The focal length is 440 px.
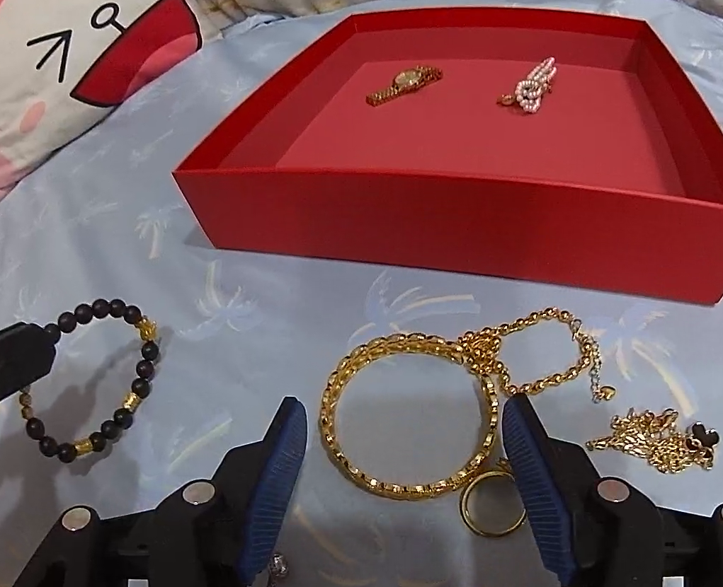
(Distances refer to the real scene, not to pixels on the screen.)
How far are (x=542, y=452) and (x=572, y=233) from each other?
8.4 centimetres

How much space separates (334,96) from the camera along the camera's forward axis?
31.0 cm

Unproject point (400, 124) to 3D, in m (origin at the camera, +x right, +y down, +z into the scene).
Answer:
(0.023, -0.106, 0.261)

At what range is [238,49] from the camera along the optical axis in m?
0.417

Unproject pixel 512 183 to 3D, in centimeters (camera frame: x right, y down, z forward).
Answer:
(4.7, -3.5, 13.1)

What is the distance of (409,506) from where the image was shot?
12.0 centimetres

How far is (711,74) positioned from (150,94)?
56.6cm

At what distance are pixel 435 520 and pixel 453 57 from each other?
0.333 metres

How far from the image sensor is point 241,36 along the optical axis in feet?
1.486

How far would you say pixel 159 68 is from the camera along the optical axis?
1.472 ft

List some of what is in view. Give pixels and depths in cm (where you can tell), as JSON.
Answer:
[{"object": "thick gold bangle", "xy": [409, 425]}, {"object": "gold watch", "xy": [406, 83], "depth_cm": 28.4}, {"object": "red tray", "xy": [544, 248], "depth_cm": 14.7}, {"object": "gold pendant necklace", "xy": [661, 439]}, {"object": "gold chain", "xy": [544, 347]}, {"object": "silver ring", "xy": [271, 580]}]

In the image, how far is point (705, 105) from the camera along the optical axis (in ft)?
0.473

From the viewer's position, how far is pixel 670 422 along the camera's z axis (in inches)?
4.44

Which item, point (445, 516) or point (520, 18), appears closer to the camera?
point (445, 516)

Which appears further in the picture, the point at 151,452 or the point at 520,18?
the point at 520,18

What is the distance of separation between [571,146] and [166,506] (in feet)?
0.805

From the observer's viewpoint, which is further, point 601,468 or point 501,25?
point 501,25

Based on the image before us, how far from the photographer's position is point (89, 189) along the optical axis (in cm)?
31.7
